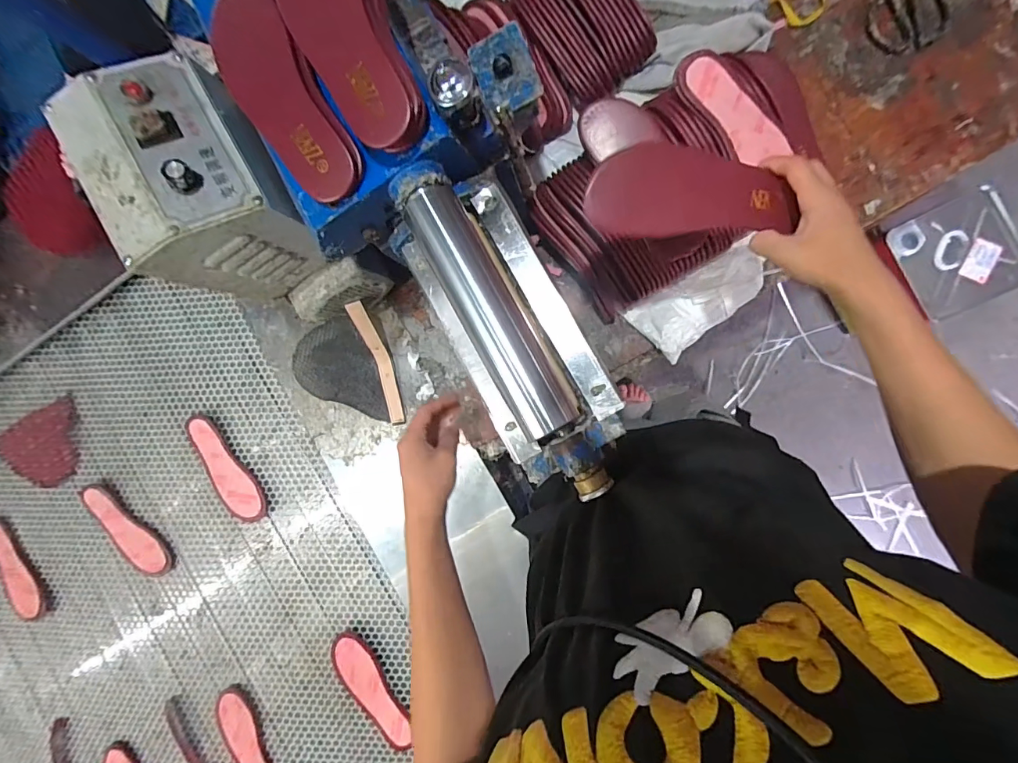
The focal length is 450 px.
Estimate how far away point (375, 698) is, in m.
0.810
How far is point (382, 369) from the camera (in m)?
0.730
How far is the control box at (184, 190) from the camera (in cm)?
50.9
